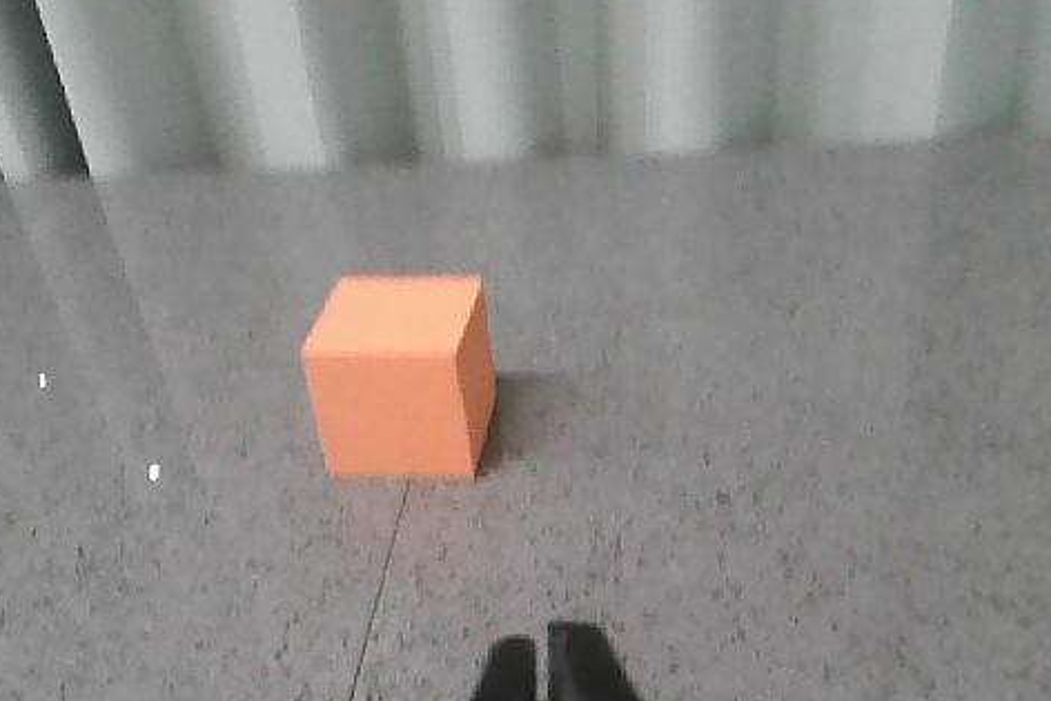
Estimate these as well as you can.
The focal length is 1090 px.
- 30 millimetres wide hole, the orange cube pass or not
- No.
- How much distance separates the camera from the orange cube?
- 412 millimetres.
